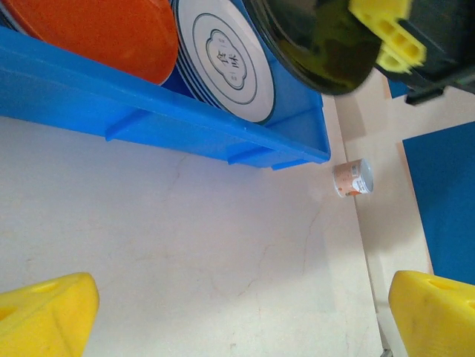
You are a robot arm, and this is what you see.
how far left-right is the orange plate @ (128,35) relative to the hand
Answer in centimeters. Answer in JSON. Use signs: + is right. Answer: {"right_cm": -9.1}
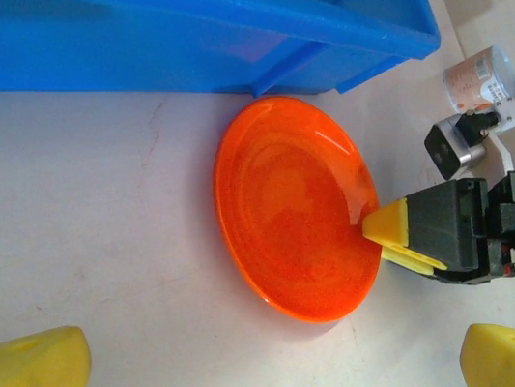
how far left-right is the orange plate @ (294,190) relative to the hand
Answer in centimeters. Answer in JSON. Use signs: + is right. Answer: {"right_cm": 1.5}
